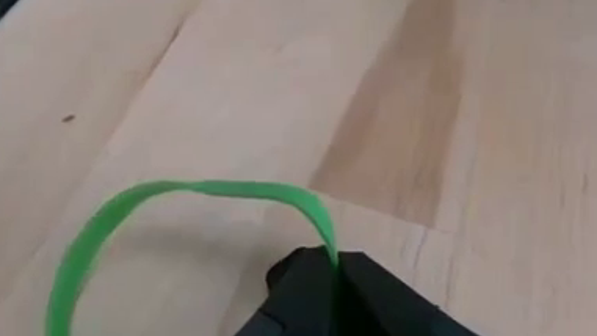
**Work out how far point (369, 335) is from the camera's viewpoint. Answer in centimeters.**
7.5 centimeters.

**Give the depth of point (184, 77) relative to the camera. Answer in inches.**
5.1 inches.

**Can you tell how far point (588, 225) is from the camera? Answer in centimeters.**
11.2 centimeters.

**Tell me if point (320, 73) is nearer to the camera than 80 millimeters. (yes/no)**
No.

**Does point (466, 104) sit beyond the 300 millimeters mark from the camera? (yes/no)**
No.

